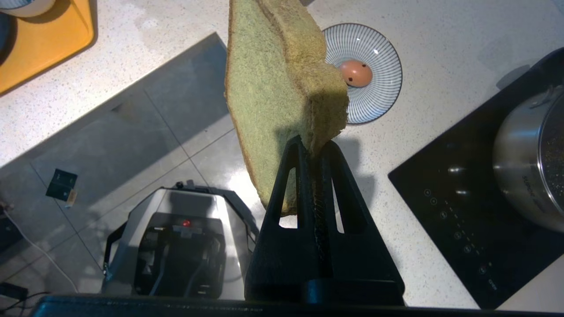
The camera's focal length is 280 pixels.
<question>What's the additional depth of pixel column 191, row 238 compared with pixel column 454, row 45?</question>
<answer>The gap is 53 centimeters.</answer>
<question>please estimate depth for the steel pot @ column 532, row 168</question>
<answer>42 centimeters, roughly.</answer>
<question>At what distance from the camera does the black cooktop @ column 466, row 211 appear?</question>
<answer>The depth is 52 centimeters.</answer>
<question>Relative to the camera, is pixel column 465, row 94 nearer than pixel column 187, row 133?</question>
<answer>Yep</answer>
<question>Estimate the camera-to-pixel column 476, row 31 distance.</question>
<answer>About 55 centimeters.</answer>
